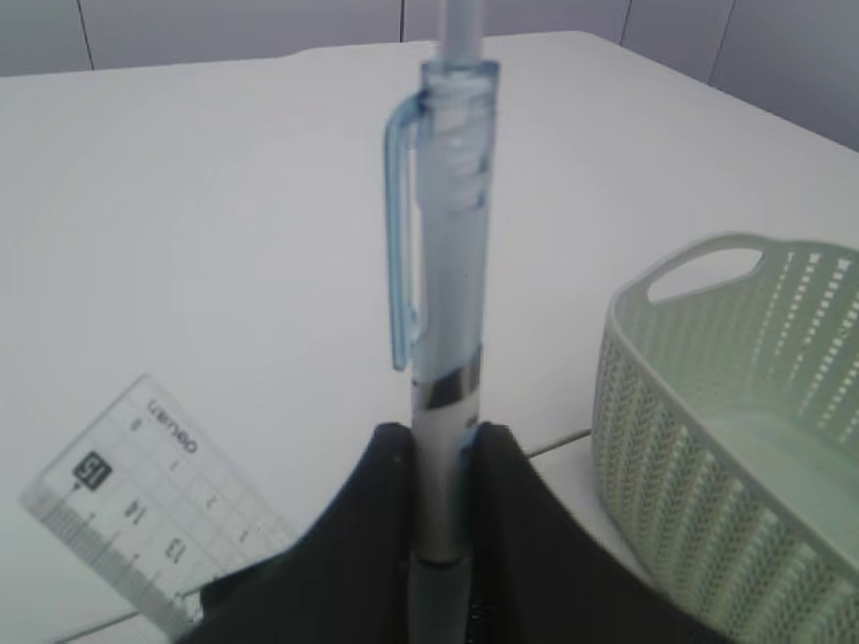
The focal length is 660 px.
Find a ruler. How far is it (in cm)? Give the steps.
Pixel: (149, 505)
Edge pixels: (80, 433), (218, 576)
Size in pixels = √((218 - 80)² + (576 - 433)²) = 199 px
Actual size ≈ 3.7 cm
Depth = focal length · actual size / size in pixels = 660 · 3.7 / 199 = 12.3 cm
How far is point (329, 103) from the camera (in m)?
0.642
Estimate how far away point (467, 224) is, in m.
0.097
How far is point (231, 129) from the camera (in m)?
0.576
